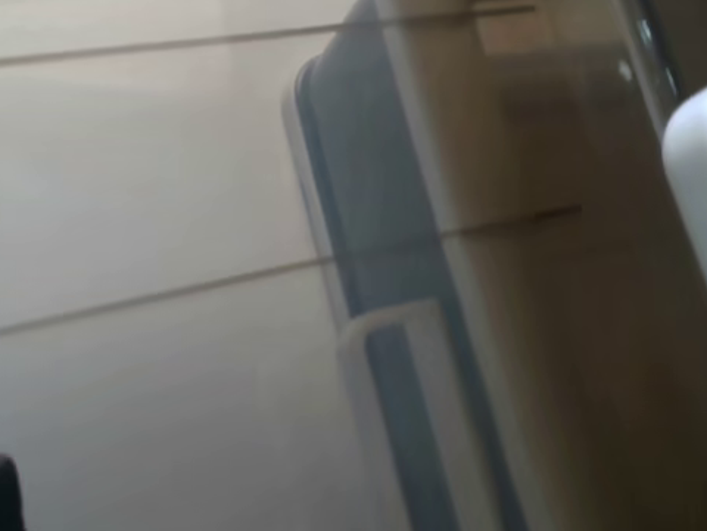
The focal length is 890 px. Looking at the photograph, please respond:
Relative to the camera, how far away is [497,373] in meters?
0.272

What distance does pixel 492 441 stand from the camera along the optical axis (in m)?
0.270

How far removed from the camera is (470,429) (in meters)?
0.272

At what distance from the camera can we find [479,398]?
0.893ft

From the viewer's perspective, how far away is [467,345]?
0.275 meters

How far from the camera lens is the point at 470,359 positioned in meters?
0.274

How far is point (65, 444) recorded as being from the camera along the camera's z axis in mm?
284

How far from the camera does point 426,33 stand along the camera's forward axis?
0.930ft

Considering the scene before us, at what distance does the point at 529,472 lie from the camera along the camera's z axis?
0.881 feet
